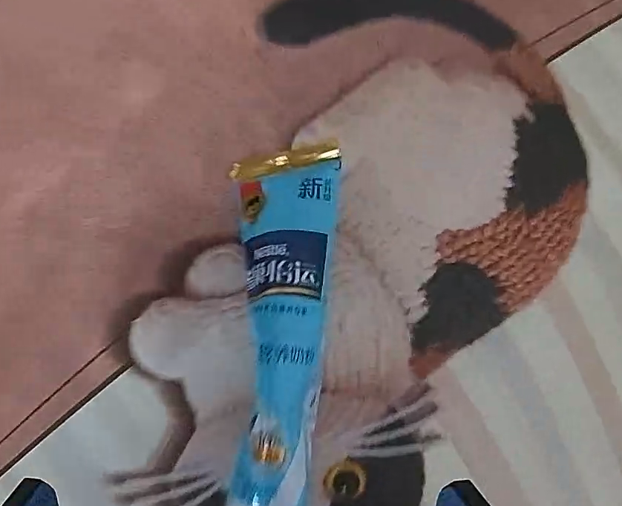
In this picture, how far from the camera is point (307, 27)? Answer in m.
0.189
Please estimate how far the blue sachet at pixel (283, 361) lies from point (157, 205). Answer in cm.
8.1
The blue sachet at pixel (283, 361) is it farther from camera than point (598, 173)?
no
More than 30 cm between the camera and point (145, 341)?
no
